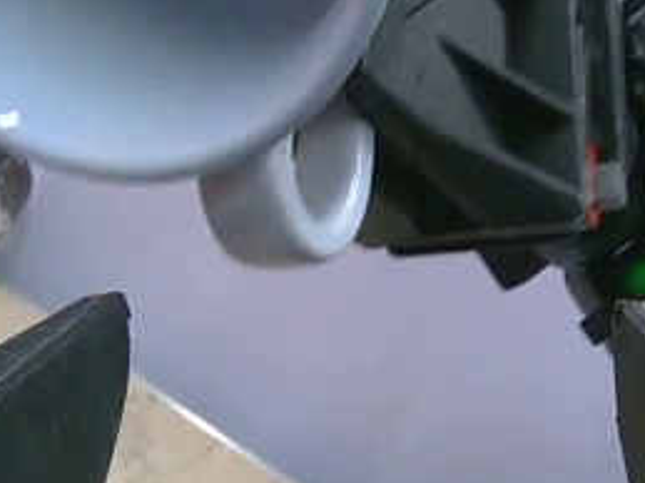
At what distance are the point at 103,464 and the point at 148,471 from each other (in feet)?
2.014

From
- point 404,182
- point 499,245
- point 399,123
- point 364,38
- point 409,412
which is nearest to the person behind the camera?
point 364,38

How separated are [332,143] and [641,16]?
0.176 m

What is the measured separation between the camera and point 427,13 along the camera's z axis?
0.585 ft

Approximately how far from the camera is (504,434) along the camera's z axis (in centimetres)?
79.2

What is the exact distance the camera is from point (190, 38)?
143mm

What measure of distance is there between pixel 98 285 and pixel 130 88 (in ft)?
2.473

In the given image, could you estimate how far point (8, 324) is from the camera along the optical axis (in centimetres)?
79.5

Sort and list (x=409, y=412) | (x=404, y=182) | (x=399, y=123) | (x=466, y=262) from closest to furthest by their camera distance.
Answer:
(x=399, y=123), (x=404, y=182), (x=466, y=262), (x=409, y=412)

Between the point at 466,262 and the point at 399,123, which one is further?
the point at 466,262

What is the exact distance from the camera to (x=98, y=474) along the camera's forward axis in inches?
5.50

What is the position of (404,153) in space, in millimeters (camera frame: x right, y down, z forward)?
(15, -16, 176)

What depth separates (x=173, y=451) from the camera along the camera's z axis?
0.767 meters

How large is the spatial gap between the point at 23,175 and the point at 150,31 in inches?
28.78

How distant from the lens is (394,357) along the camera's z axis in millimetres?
803

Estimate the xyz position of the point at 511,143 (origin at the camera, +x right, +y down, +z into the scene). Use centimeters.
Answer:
(4.1, -2.1, 20.6)

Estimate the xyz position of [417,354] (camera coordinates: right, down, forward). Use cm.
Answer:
(7.8, 9.1, 79.7)

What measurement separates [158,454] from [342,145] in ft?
2.065

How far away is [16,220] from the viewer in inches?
34.56

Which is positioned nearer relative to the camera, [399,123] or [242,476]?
[399,123]

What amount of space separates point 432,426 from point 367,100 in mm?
678

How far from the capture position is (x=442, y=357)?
79.1 cm
